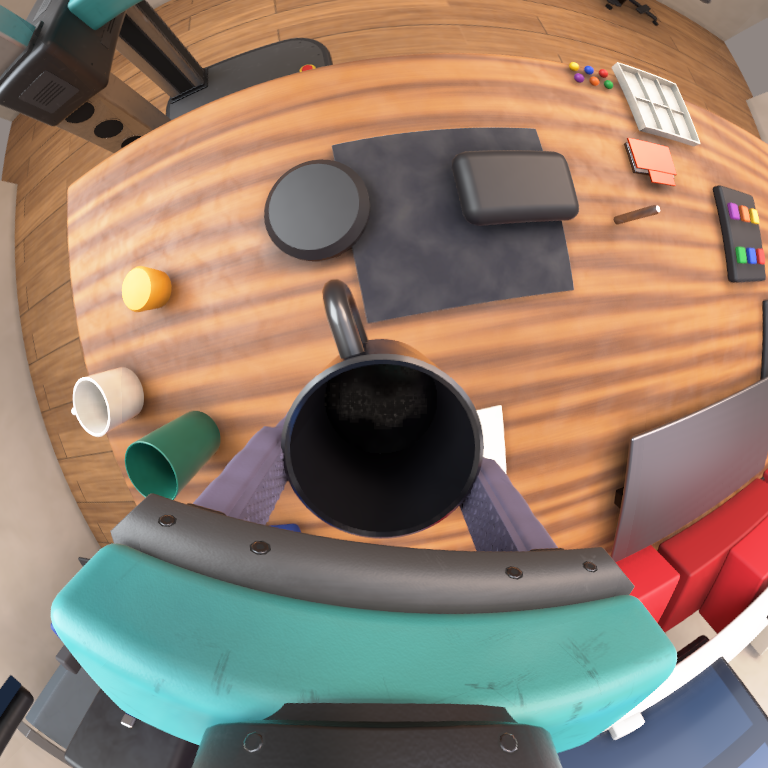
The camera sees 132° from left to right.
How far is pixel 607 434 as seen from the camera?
410 mm

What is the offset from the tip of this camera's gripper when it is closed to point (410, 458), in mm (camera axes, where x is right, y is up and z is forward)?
(21, -17, 8)

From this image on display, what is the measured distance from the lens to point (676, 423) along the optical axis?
14.36 inches

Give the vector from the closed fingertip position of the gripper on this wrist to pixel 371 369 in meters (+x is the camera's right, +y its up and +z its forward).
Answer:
(-0.005, 0.041, 0.013)

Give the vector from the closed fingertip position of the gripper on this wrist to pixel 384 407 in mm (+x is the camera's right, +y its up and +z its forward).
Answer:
(4, 15, 19)

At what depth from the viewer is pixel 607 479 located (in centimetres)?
42.8

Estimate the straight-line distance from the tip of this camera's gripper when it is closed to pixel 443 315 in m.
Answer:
0.209

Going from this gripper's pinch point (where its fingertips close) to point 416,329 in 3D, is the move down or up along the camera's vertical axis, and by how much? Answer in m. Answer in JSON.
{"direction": "up", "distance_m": 0.093}

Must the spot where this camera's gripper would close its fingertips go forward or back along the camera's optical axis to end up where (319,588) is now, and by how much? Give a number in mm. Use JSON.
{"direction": "back", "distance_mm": 150}

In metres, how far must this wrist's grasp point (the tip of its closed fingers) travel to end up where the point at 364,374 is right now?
0.041

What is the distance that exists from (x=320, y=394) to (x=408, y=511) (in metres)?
0.087

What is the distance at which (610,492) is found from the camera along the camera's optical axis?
43.4cm

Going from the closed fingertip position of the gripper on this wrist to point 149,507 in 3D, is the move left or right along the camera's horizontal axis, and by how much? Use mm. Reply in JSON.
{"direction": "left", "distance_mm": 54}

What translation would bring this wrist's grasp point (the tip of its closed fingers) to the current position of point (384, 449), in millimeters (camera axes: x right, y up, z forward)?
(4, -15, 26)

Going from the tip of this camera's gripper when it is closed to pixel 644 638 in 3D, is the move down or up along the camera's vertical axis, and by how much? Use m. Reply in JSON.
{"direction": "down", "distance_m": 0.023}

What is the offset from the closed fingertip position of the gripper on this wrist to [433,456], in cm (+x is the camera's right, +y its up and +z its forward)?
(3.3, -1.2, -1.2)

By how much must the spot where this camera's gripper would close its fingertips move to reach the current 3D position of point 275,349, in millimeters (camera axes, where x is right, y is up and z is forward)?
(-123, 72, 169)

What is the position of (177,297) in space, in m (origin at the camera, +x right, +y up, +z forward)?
(-0.260, 0.109, 0.356)

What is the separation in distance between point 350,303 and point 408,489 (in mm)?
109

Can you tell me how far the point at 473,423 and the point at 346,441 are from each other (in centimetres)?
11.6
